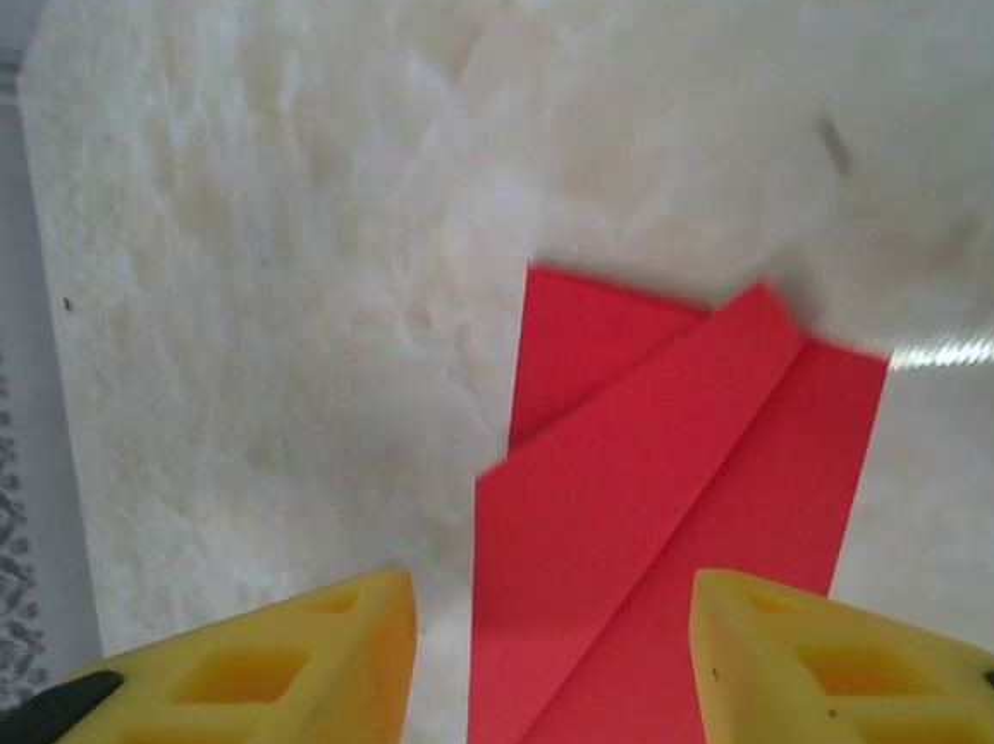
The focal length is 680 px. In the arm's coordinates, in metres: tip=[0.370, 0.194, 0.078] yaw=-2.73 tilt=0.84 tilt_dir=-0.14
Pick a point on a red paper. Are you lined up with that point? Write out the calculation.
Red paper: pixel (582, 664)
Going straight down, the gripper lands at: (772, 499)
Gap right in the picture ≈ -0.055 m
Gap up in the picture ≈ -0.057 m
Picture right, in the arm's axes = (cos(yaw), sin(yaw)) = (cos(-2.73), sin(-2.73)) = (-0.916, -0.400)
Picture up, in the arm's axes = (-sin(yaw), cos(yaw)) = (0.400, -0.916)
Move = gap right * picture right + gap up * picture up = -0.055 * (-0.916, -0.400) + (-0.057) * (0.400, -0.916) = (0.028, 0.074) m
Target = tip + move = (0.370, 0.194) + (0.028, 0.074) = (0.398, 0.268) m
Distance to move = sqrt(0.028^2 + 0.074^2) = 0.079 m
Lined up (within 0.02 m)? 0.079 >= 0.02, so no
